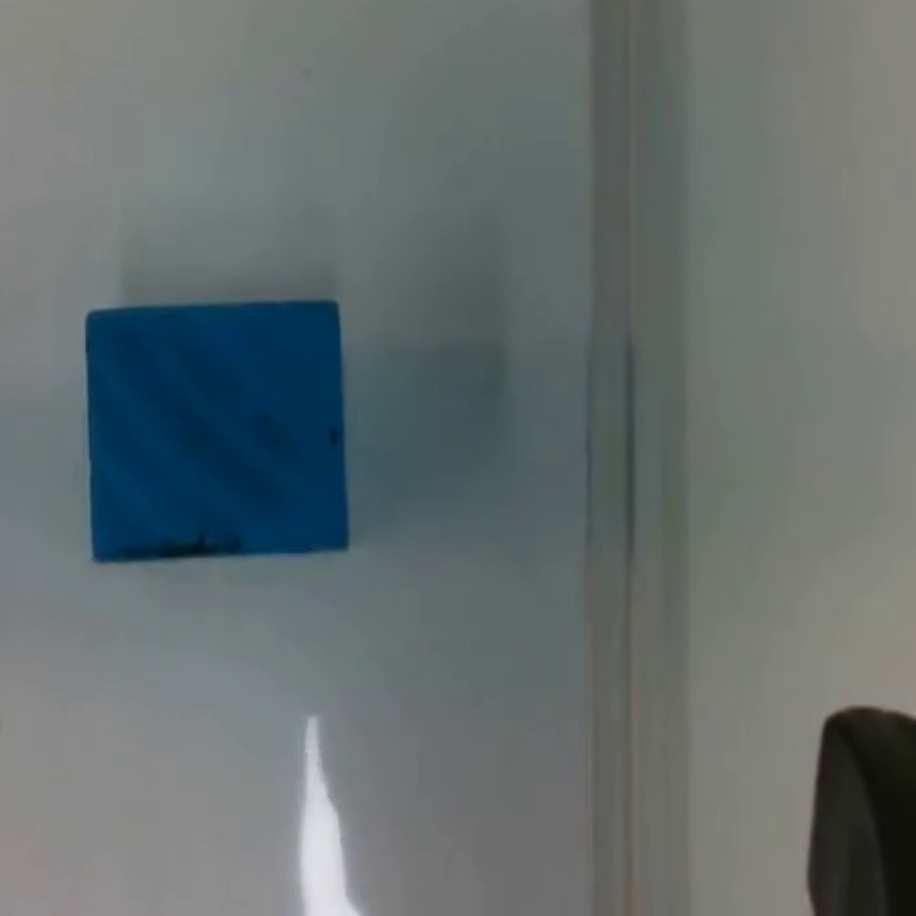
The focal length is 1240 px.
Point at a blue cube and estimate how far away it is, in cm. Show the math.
Pixel: (214, 397)
Edges: (90, 435), (342, 425)
Size in the image = √((342 - 90)² + (435 - 425)²) = 252 px
True size ≈ 4.7 cm
Distance from the camera = focal length × true size / size in the image = 1240 × 4.7 / 252 = 23.1 cm
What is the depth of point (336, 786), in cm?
28.1
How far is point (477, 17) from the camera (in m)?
0.30
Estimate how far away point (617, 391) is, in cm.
29.5
